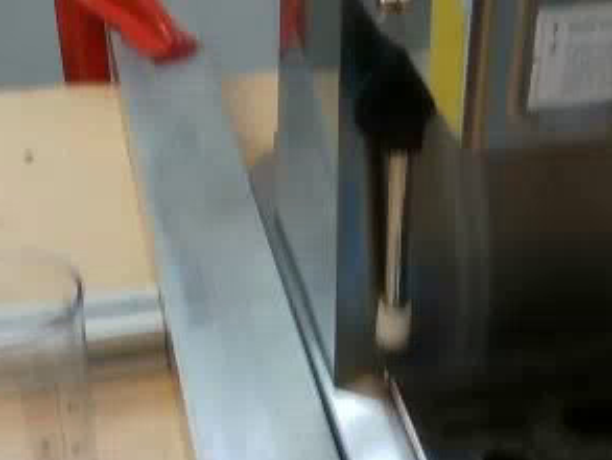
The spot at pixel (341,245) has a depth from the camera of 17.8 in.
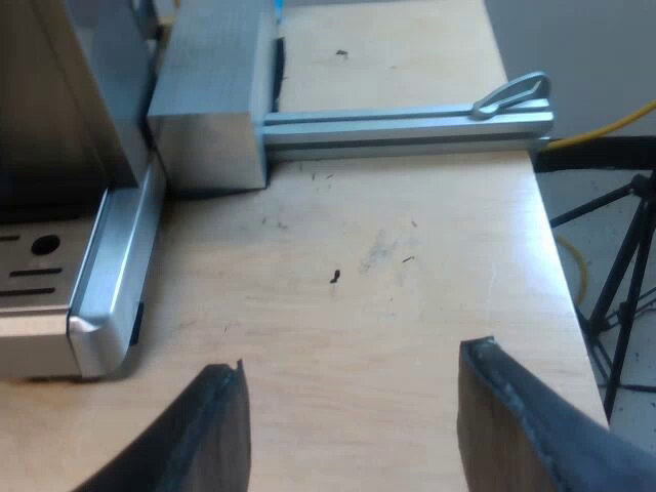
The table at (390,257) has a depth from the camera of 18.6 in.
